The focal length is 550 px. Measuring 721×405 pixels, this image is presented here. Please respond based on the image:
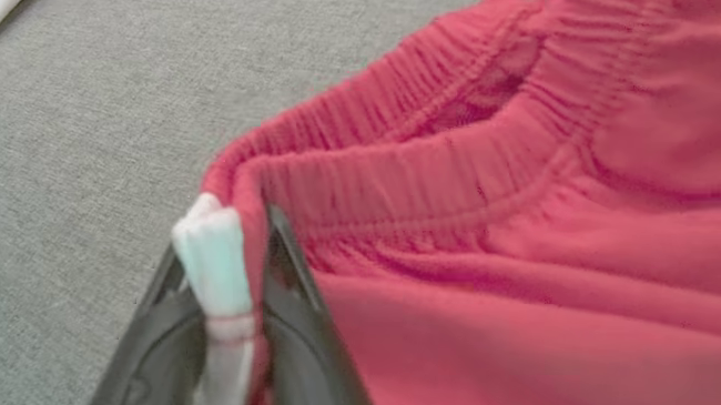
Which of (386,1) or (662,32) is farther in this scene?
(386,1)

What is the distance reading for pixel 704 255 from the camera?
0.377 feet

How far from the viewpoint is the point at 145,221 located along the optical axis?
154 mm

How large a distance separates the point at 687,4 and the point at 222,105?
0.12 m

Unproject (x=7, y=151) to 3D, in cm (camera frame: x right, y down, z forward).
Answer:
(-13.1, -1.9, 18.1)

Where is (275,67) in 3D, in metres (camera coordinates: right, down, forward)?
(-0.029, -0.047, 0.189)

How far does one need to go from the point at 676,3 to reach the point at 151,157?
0.464 feet

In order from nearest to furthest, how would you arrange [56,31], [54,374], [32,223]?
[54,374]
[32,223]
[56,31]

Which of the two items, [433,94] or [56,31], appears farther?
[56,31]

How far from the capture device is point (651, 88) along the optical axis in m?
0.13

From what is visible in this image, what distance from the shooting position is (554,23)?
0.438 ft

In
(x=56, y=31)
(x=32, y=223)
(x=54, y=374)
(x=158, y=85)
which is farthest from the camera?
(x=56, y=31)

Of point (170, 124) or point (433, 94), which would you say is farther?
point (170, 124)

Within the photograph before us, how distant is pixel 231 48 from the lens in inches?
7.85

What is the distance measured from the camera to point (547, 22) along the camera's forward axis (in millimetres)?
134

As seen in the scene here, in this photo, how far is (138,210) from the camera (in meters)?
0.16

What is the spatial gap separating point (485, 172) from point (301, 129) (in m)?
0.04

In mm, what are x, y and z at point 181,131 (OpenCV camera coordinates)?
(-59, -24, 174)

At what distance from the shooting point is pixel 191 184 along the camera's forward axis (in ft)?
0.52

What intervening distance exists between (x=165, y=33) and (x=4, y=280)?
0.385 feet

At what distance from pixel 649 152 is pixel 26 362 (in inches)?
6.15

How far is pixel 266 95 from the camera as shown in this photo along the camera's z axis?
0.18 meters

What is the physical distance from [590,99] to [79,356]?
136mm
